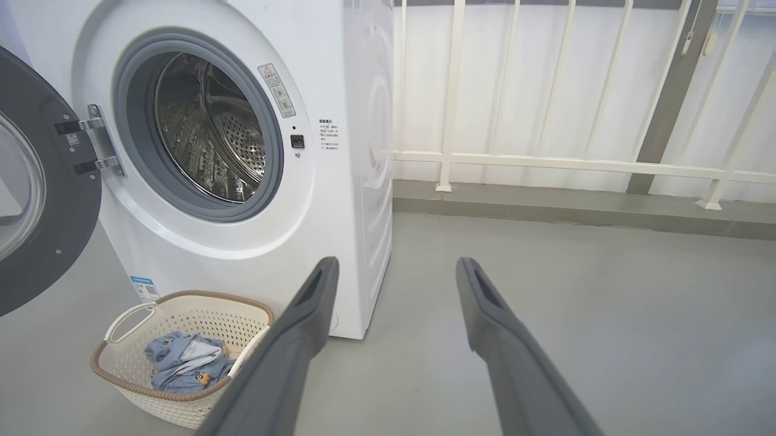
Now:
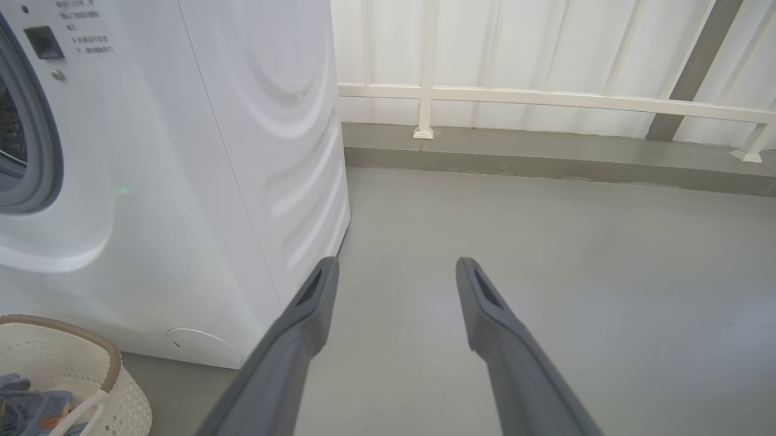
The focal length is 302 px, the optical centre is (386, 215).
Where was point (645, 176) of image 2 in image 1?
[623, 221]
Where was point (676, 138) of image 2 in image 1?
[652, 192]
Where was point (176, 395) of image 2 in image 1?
hidden
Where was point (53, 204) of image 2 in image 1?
[255, 216]
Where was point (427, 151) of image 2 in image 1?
[447, 200]
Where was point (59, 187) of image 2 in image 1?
[265, 207]
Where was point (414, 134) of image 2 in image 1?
[436, 188]
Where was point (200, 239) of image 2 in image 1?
[345, 235]
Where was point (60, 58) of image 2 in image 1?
[302, 148]
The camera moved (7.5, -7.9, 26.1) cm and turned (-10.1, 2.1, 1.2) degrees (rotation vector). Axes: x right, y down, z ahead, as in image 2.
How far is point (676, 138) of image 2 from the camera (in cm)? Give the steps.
Match in image 1: (652, 192)
Lens distortion: too large to triangulate
Estimated depth ≈ 104.5 cm
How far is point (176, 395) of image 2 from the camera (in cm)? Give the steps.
Match in image 1: hidden, so can't triangulate
Estimated depth ≈ 43.5 cm
